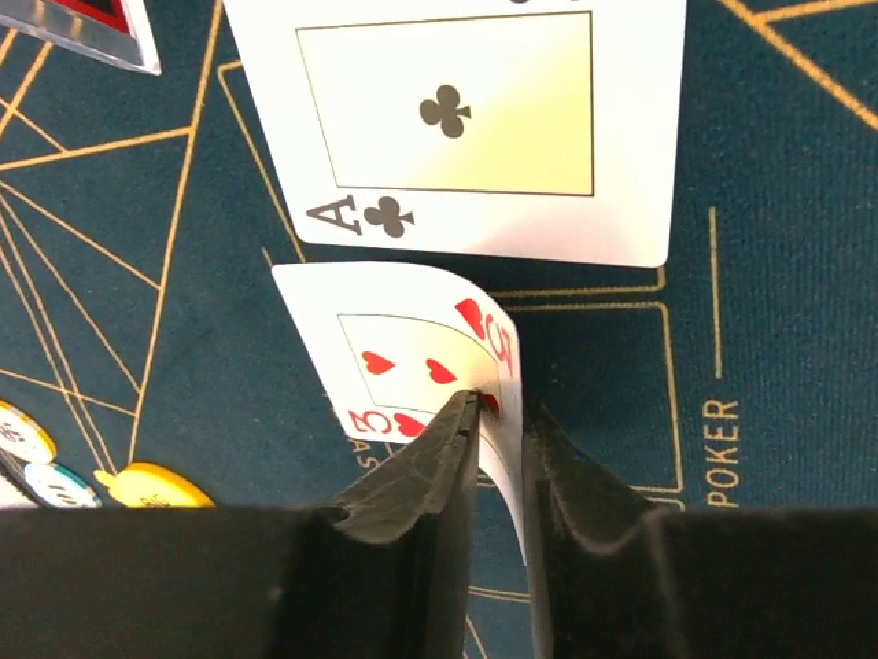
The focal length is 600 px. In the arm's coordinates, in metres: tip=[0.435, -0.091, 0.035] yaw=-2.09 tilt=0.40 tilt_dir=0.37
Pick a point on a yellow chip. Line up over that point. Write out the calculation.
Yellow chip: pixel (0, 419)
Spot straight below the gripper: (495, 405)
Error right in the picture ≈ -0.229 m
Error up in the picture ≈ -0.078 m
Picture right, in the arm's axes = (cos(yaw), sin(yaw)) = (cos(-2.09), sin(-2.09)) = (-0.496, -0.868)
Picture up, in the arm's axes = (-sin(yaw), cos(yaw)) = (0.868, -0.496)
Move = error right × picture right + error up × picture up = -0.229 × (-0.496, -0.868) + (-0.078) × (0.868, -0.496) = (0.046, 0.237) m
New position = tip + move = (0.435, -0.091) + (0.046, 0.237) = (0.481, 0.146) m
Length of the move = √(0.046² + 0.237²) = 0.241 m
Lined up before moving (within 0.02 m)? 0.241 ≥ 0.02, so no
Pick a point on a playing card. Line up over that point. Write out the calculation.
Playing card: pixel (469, 122)
Spot straight below the gripper: (495, 405)
Error right in the picture ≈ -0.006 m
Error up in the picture ≈ 0.068 m
Picture right, in the arm's axes = (cos(yaw), sin(yaw)) = (cos(-2.09), sin(-2.09)) = (-0.496, -0.868)
Picture up, in the arm's axes = (-sin(yaw), cos(yaw)) = (0.868, -0.496)
Move = error right × picture right + error up × picture up = -0.006 × (-0.496, -0.868) + 0.068 × (0.868, -0.496) = (0.062, -0.029) m
New position = tip + move = (0.435, -0.091) + (0.062, -0.029) = (0.497, -0.120) m
Length of the move = √(0.062² + (-0.029)²) = 0.068 m
Lined up before moving (within 0.02 m)? 0.068 ≥ 0.02, so no
